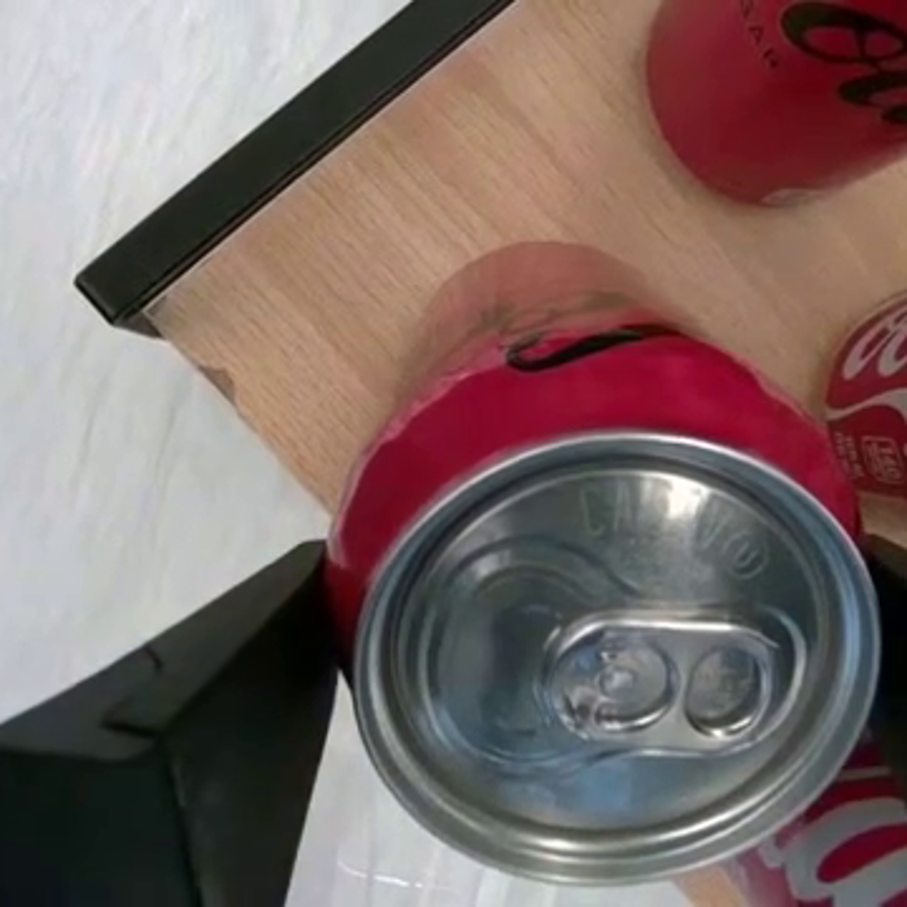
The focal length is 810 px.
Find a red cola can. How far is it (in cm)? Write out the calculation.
Position in the image: (600, 583)
Edge pixels: (355, 469), (868, 711)
Size in the image = √((868 − 355)² + (711 − 469)²) = 567 px
True size ≈ 6.1 cm
Depth = focal length × true size / size in the image = 810 × 6.1 / 567 = 8.7 cm
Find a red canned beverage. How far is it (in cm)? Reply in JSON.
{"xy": [807, 89], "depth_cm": 15.0}
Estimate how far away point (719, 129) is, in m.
0.183
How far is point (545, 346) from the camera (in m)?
0.089
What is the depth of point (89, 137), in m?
0.327
